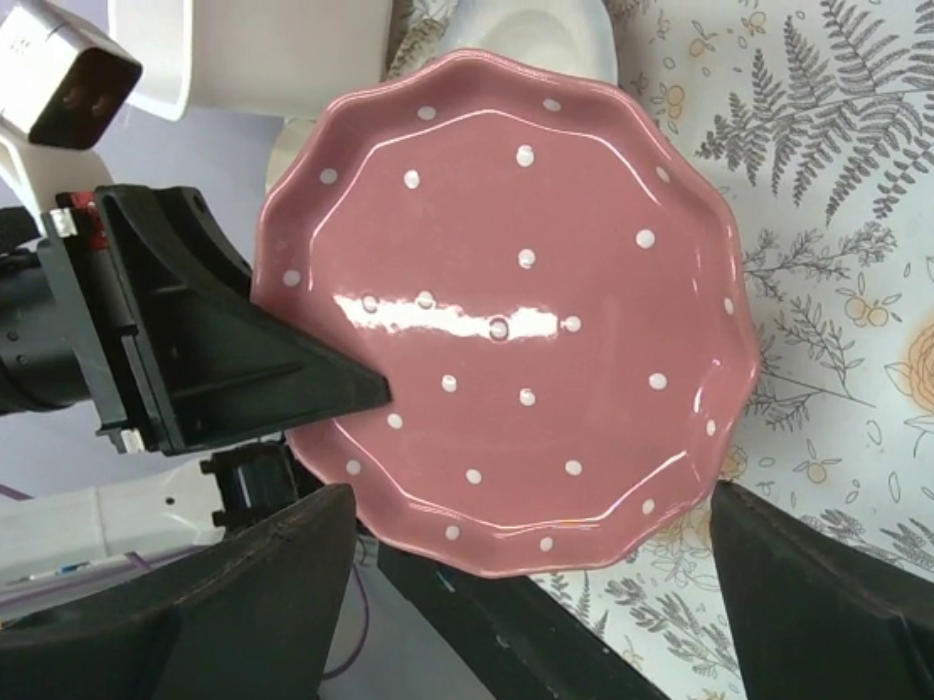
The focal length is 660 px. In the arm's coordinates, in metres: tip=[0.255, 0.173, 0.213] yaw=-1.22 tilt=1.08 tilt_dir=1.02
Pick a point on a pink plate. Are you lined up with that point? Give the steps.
Pink plate: at (483, 226)
Spot straight below the gripper: (896, 424)
Gap right in the picture ≈ -0.090 m
Gap up in the picture ≈ 0.077 m
Picture right, in the arm's axes = (cos(yaw), sin(yaw)) = (cos(-1.22), sin(-1.22)) = (0.344, -0.939)
Picture up, in the arm's axes = (-sin(yaw), cos(yaw)) = (0.939, 0.344)
Move = gap right × picture right + gap up × picture up = -0.090 × (0.344, -0.939) + 0.077 × (0.939, 0.344) = (0.041, 0.111) m
Target = tip + move = (0.255, 0.173) + (0.041, 0.111) = (0.296, 0.284) m
Distance to move = √(0.041² + 0.111²) = 0.118 m
Lined up (within 0.02 m)? 0.118 ≥ 0.02, so no
